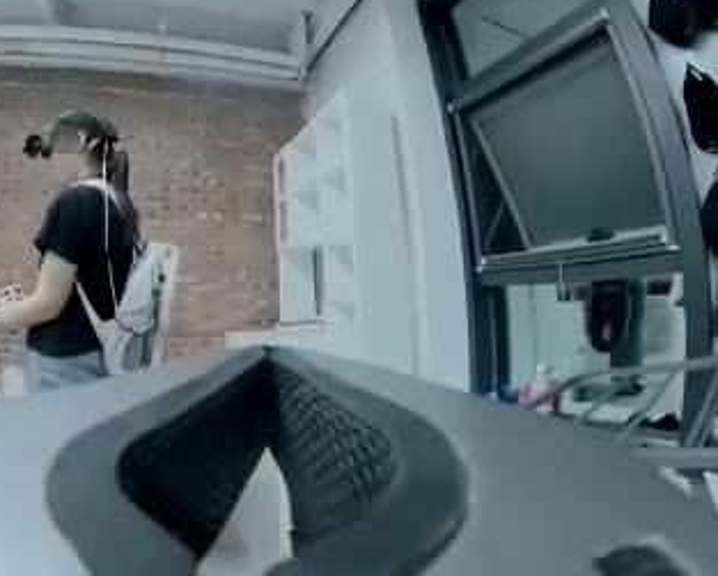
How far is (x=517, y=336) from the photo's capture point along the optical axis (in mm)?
1786

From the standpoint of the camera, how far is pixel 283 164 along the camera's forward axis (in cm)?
207.4

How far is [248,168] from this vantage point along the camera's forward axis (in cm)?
223.5

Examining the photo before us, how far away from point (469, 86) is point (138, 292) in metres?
1.639

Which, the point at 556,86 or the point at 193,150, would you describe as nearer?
the point at 556,86

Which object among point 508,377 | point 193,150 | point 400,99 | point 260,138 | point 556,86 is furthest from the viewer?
point 260,138

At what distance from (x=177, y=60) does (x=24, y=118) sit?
1.154 meters

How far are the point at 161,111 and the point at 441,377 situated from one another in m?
2.326

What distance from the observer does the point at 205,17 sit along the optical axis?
5.656 ft

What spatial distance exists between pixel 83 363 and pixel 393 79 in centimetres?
173.6

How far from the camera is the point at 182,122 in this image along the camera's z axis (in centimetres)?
196.2

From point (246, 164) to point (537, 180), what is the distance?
1813 mm

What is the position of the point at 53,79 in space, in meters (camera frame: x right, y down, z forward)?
(-2.032, -1.294, 1.439)

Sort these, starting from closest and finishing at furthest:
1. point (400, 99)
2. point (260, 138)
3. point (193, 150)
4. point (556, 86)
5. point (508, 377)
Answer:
point (556, 86)
point (400, 99)
point (508, 377)
point (193, 150)
point (260, 138)

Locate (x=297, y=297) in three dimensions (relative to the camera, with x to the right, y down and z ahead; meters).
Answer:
(-0.399, 0.068, 2.291)

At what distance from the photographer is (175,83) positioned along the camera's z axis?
74.88 inches

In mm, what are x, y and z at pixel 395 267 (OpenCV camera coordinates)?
(155, -84, 1501)

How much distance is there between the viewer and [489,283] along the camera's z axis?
1.617m

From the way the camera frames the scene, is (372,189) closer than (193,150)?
Yes

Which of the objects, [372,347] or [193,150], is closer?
[372,347]

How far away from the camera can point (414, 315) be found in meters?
1.585

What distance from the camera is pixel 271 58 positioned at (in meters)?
1.858

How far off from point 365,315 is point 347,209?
0.458 meters
